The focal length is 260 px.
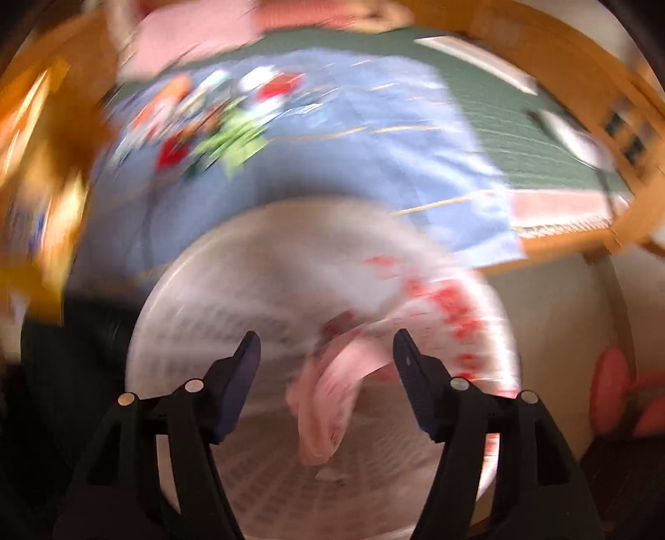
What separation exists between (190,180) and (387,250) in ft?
0.914

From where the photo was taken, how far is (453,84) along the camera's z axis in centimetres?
47.3

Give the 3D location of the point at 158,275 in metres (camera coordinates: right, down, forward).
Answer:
(-0.193, 0.006, 0.244)

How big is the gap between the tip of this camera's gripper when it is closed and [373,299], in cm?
11.7

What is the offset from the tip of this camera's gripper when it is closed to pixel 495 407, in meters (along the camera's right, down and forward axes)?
(0.054, 0.009, -0.066)

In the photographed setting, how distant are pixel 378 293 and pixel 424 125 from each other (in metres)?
0.313

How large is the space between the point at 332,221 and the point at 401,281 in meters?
0.072

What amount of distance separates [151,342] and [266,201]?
0.630 feet

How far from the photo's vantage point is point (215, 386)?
0.075 meters

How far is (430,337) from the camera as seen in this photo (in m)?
0.197

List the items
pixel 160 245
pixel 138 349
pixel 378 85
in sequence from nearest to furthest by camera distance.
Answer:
pixel 138 349 < pixel 160 245 < pixel 378 85

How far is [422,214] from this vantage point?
0.281m

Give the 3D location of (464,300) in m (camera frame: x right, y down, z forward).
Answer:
(0.090, 0.020, 0.153)

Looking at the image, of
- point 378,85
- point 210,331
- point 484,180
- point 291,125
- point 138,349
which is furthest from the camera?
point 378,85

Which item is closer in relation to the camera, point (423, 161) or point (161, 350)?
point (161, 350)

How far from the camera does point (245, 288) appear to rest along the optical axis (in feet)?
0.736

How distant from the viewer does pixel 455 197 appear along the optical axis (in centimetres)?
29.3

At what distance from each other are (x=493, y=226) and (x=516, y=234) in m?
0.042

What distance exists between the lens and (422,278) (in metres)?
0.173

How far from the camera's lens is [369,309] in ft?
0.834

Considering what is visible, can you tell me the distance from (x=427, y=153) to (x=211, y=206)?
0.301 meters

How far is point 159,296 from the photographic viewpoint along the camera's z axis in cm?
17.2

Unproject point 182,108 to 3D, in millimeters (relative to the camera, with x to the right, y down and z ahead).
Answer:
(-277, -305, 351)

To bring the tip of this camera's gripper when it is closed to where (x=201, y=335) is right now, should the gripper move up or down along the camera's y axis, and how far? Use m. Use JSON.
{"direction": "down", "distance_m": 0.025}

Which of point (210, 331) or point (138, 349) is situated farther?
point (210, 331)

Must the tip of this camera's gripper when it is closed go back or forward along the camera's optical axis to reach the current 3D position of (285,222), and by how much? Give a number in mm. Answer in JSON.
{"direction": "forward", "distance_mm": 53}

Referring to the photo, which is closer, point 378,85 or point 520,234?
point 520,234
